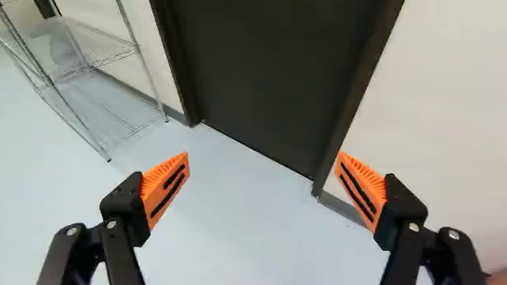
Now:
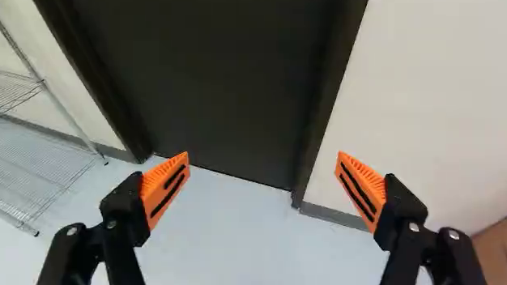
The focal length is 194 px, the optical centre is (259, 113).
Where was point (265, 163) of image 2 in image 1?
[293, 148]
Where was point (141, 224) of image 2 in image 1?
on the gripper
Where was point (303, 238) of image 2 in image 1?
[315, 225]
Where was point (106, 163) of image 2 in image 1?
[167, 121]
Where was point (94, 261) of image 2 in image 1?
on the gripper
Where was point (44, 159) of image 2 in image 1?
[124, 108]
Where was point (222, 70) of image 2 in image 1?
[270, 54]
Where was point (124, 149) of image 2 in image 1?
[182, 112]
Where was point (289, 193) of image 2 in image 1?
[311, 182]
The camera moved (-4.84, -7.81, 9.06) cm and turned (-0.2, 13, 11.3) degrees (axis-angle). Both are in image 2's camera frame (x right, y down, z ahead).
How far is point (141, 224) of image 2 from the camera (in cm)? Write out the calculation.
In image 1: it moves with the camera, so can't triangulate
Depth ~ 11.5 cm
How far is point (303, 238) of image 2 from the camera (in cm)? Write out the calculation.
In image 1: (315, 225)
Lens distortion: small
Without the rotation = (315, 225) rotated by (0.2, -13, -11.3) degrees = (289, 210)
Parallax in y = 210 - 238 = -28 px
Pixels from centre = 210 - 113 = 97 px
Depth = (focal length * move down - pixels from centre * move ahead) / parallax = (194 * (-7.81) - 97 * 9.06) / (-28) = (-1515.14 - 878.82) / (-28) = -2393.96 / (-28) = 85.5 cm
